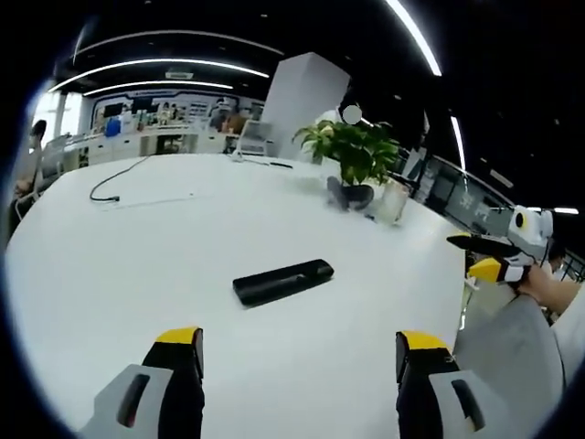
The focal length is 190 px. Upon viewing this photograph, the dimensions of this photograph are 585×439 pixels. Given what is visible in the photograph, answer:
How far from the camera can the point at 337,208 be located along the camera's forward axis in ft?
1.968

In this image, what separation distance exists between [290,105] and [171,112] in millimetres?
3147

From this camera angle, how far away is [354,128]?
59.5cm

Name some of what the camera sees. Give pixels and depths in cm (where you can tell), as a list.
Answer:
- pale jar (391,202): 59.1 cm
- smooth white table (137,265): 19.6 cm
- thin dark cable (116,198)
- leafy green potted plant (358,157): 59.3 cm
- remote control (282,282): 24.8 cm

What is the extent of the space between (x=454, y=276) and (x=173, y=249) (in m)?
0.674

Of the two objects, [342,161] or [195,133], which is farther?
[195,133]

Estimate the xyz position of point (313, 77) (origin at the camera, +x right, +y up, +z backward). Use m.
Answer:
(0.167, 2.586, -2.333)

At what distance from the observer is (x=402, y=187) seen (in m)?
0.566

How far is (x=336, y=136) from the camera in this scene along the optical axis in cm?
60.0

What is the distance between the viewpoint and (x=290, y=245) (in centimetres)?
34.8

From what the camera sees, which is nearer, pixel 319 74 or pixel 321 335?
pixel 321 335

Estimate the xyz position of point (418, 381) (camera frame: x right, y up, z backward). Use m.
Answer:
(0.045, -0.056, -0.049)

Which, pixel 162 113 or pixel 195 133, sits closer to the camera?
pixel 195 133

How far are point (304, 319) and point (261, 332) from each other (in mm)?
56

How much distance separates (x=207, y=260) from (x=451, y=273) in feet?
1.985

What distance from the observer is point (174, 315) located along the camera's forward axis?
0.542ft

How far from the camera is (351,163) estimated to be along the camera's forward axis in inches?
24.19

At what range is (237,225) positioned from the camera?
0.357 meters
